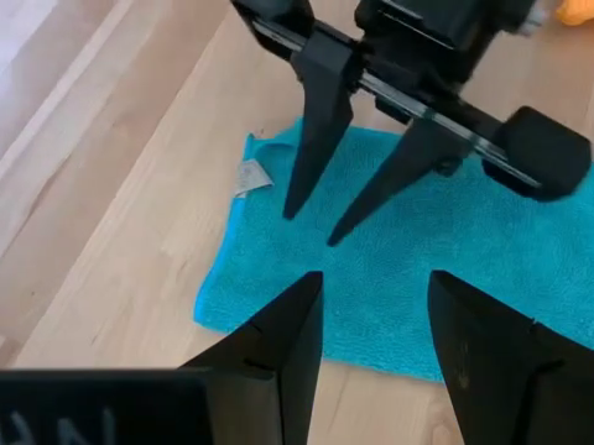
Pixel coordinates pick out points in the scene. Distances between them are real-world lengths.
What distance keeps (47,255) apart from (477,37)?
280 millimetres

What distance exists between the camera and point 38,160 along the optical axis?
302mm

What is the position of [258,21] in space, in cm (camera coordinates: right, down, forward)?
(-2.0, -10.8, 21.9)

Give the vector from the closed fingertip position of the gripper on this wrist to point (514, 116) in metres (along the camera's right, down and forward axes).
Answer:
(0.080, -0.070, 0.070)

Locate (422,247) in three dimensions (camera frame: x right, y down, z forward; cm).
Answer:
(7.8, 1.6, 24.3)

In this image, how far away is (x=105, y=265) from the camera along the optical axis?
0.876 ft

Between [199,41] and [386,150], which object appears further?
[199,41]

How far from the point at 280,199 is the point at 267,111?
0.070 metres

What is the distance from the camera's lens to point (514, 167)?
0.182 metres

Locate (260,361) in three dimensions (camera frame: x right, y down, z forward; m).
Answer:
(-0.005, 0.021, 0.062)

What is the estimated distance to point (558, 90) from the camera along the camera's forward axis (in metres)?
0.269

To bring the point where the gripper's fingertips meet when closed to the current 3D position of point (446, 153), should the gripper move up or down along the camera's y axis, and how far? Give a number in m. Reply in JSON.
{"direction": "up", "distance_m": 0.053}

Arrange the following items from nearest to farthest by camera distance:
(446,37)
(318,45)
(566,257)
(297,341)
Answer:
(297,341), (446,37), (318,45), (566,257)

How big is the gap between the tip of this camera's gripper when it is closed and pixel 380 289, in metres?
0.134

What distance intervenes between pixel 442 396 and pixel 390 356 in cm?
3.5

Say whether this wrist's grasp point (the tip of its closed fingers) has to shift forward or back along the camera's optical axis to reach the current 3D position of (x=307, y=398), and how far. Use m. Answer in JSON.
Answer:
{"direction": "back", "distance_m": 0.023}

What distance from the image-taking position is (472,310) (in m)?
0.077

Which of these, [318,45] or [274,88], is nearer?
[318,45]

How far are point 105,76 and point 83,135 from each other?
0.173ft

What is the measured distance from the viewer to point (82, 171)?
0.294m

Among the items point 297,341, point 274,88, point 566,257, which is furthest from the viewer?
point 274,88

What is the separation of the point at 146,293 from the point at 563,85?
1.045 ft

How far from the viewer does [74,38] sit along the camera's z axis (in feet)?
1.115

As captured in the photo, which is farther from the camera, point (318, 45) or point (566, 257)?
point (566, 257)

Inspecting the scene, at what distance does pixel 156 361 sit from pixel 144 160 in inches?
5.39

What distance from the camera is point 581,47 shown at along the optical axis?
0.915 feet

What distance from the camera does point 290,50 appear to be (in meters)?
0.236
